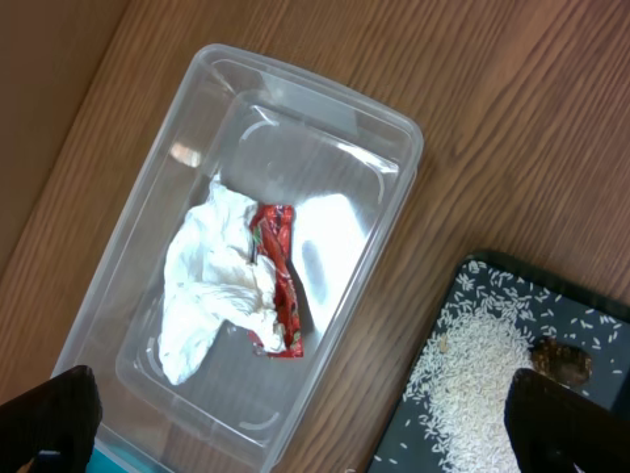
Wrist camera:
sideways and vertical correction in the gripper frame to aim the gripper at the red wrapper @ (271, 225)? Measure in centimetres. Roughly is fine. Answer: left by 3 cm and down by 8 cm
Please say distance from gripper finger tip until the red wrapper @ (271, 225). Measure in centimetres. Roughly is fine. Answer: approx 30 cm
